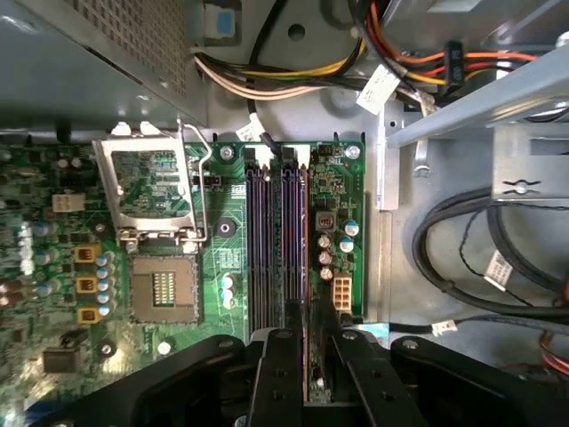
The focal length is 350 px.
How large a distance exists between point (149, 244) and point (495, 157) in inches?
7.35

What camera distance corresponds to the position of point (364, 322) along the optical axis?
0.718 ft

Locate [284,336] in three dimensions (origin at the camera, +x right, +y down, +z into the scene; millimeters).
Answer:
(0, 39, 116)

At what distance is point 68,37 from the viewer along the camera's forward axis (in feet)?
0.26

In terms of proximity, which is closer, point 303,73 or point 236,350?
point 236,350

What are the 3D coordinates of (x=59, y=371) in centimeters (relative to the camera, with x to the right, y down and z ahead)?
(-14.0, 9.5, 21.4)

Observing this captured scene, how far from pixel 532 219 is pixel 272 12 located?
7.87 inches

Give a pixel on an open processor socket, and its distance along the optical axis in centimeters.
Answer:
(152, 187), 20.4 centimeters

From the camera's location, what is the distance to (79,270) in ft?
0.68

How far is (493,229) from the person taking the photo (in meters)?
0.19

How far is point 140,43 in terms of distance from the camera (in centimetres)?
11.8

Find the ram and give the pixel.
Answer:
(305, 356)

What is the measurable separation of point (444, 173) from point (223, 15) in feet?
0.53

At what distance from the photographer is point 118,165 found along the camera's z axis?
0.20 metres

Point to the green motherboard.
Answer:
(223,241)

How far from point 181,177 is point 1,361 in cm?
16.8

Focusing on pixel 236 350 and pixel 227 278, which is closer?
pixel 236 350

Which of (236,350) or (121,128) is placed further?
(121,128)

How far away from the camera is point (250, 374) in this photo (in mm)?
104

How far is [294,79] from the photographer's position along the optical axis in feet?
0.65
